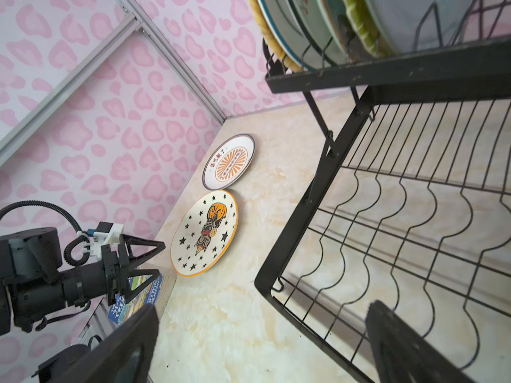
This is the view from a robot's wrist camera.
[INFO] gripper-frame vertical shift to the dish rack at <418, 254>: 0.11 m down
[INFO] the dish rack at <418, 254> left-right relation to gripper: Right
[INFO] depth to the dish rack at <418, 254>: 0.28 m
